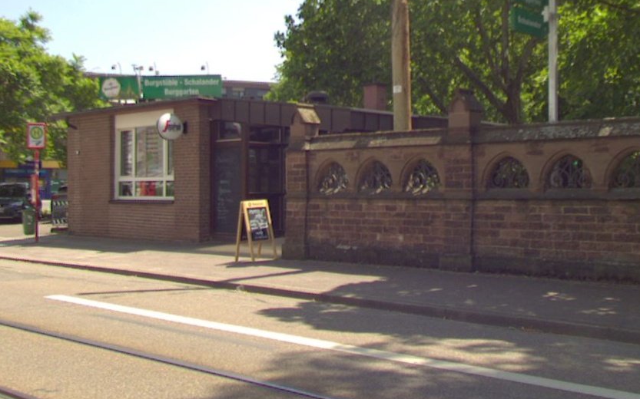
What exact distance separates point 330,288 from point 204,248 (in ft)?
21.7

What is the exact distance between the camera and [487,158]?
1192 cm

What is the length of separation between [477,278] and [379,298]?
1.86m

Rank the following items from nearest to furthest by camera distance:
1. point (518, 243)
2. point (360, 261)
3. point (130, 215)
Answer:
point (518, 243)
point (360, 261)
point (130, 215)

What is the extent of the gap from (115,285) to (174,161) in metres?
6.03

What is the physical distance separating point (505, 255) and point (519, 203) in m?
0.80

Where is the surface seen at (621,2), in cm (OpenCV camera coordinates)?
(523, -332, 1319)

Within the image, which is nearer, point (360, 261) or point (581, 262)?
point (581, 262)

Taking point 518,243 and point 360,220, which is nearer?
point 518,243

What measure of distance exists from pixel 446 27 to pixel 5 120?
17.1 meters

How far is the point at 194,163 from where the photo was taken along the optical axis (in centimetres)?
1816

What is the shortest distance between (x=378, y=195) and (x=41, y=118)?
20.6m

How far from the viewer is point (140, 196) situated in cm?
2029

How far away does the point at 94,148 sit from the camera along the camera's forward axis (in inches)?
824

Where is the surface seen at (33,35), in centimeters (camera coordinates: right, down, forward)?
(-1210, -675, 3213)

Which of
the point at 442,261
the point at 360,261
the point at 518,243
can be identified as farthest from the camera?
the point at 360,261

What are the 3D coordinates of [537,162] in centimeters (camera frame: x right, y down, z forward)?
(323, -54, 1138)

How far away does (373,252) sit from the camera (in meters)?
13.3

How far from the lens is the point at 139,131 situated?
19873 millimetres

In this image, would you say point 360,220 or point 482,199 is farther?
point 360,220

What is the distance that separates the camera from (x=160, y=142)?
17746 millimetres

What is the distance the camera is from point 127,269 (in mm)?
15678

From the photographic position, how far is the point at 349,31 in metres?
27.8
